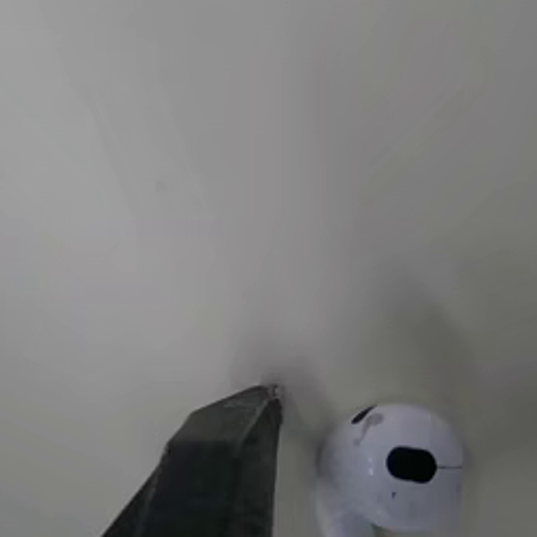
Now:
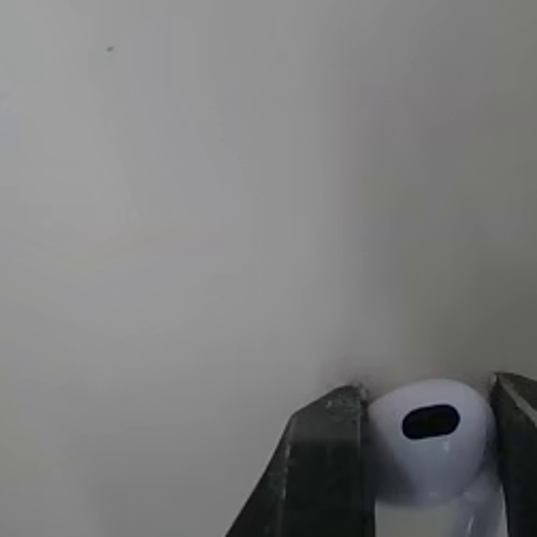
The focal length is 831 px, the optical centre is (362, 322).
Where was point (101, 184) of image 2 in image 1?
out of view
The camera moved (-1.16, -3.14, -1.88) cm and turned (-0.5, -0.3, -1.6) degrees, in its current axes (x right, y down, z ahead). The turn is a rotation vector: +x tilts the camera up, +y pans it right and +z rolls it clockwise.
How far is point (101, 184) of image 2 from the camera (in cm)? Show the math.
Match in image 1: out of view, so can't triangulate
Depth ≈ 10.0 cm
